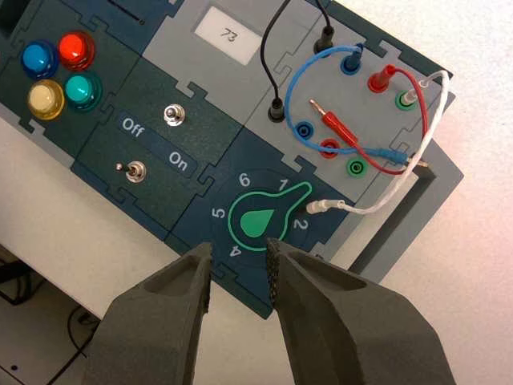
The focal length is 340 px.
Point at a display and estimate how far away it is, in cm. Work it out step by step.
Position in the image: (231, 35)
Opposite edges: (203, 19), (255, 53)
Size in the image = √((255 - 203)² + (53 - 19)²) = 62 px
Physical size ≈ 4.8 cm
Depth = focal length × physical size / size in the image = 340 × 4.8 / 62 = 26.3 cm
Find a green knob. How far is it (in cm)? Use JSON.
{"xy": [267, 216], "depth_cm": 23.7}
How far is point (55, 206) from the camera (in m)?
0.384
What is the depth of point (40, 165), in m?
0.385
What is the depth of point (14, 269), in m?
0.667
